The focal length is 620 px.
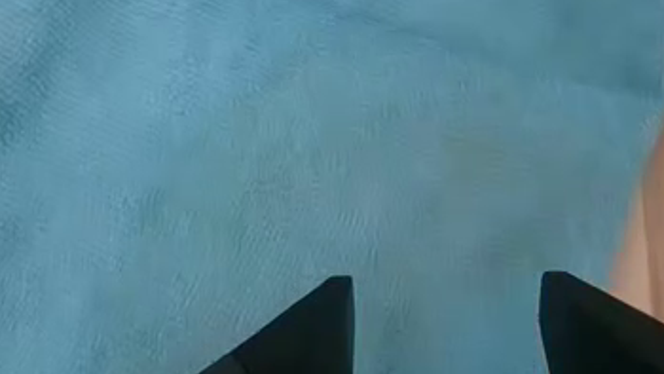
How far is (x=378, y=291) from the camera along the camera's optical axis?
141 mm

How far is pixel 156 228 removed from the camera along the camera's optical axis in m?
0.15

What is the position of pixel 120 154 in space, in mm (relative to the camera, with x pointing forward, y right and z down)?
(165, -55, -8)

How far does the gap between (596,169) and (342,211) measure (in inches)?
2.51

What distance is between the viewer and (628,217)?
141 millimetres

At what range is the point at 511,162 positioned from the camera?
0.495 feet

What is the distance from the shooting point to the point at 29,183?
16.3cm

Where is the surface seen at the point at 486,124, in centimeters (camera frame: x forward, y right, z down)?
(15.6, 4.0, -1.6)

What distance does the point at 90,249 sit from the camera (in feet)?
0.51

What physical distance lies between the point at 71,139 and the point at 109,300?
0.154 ft

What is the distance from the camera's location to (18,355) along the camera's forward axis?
145 millimetres

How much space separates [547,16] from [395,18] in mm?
43

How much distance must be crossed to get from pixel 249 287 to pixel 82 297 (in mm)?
40

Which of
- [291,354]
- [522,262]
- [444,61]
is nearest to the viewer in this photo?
[291,354]

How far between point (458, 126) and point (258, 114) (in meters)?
0.05

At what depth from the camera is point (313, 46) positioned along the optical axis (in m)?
0.17

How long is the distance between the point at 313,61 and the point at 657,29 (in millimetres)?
96

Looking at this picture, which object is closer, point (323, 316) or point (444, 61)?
point (323, 316)

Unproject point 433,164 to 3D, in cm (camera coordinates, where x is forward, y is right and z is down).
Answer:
(15.3, 2.6, -0.6)

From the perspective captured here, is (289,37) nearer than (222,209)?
No

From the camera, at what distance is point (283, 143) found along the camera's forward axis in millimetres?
161

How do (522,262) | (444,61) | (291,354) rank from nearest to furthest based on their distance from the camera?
(291,354) < (522,262) < (444,61)
